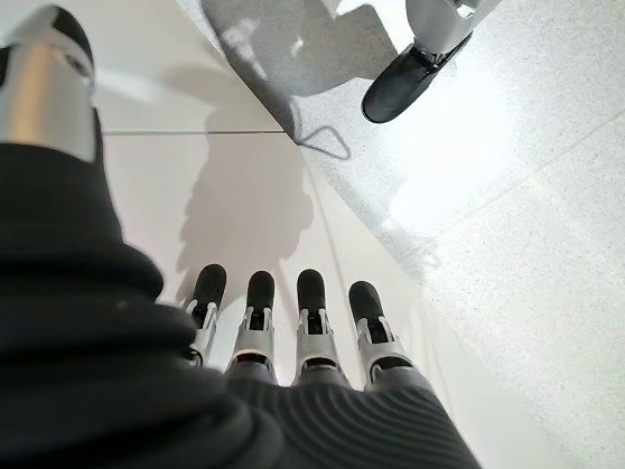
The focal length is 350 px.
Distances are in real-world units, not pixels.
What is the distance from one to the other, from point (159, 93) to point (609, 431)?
2.677 feet

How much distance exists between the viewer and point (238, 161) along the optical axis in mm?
280

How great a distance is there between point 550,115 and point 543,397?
44.8 cm

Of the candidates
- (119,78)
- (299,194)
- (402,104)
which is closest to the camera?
(119,78)

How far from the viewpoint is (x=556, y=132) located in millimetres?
557

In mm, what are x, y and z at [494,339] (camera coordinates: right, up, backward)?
(296, -170, -635)

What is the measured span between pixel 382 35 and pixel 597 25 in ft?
0.920

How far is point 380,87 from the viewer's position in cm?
53.4

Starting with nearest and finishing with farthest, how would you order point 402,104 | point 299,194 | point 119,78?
point 119,78 < point 299,194 < point 402,104

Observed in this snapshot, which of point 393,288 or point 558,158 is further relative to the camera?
point 558,158

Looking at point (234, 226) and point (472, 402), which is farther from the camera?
point (472, 402)

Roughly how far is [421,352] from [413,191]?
1.042 feet

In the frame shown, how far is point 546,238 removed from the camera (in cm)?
59.7

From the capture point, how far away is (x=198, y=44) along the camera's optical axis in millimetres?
424

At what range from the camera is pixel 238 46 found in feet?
1.868

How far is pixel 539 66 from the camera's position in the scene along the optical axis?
53.5 centimetres

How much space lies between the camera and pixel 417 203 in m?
0.602

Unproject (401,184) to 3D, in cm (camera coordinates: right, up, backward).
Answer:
(14.7, 8.5, -59.8)

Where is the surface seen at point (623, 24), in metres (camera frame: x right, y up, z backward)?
(0.416, 0.287, -0.509)

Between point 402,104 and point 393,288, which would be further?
point 402,104

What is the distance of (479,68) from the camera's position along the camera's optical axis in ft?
1.783

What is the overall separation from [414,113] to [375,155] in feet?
0.279

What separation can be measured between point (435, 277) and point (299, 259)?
43.0 cm
